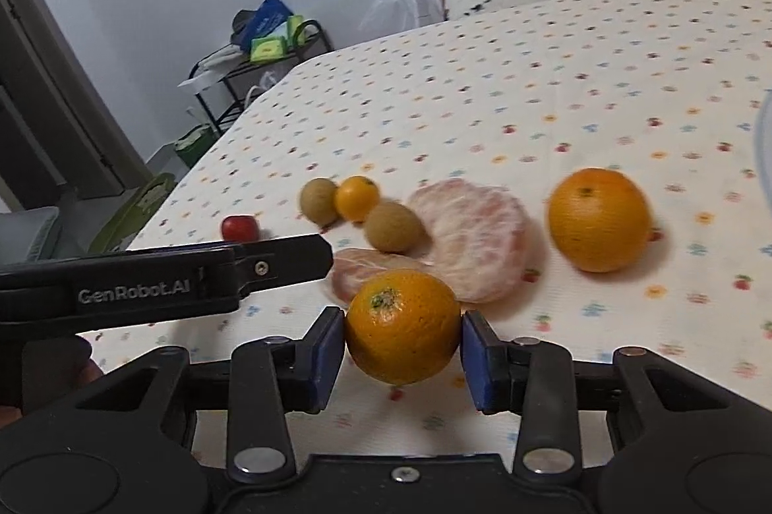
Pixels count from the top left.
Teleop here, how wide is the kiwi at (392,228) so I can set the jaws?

2.6 cm

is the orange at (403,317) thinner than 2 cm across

No

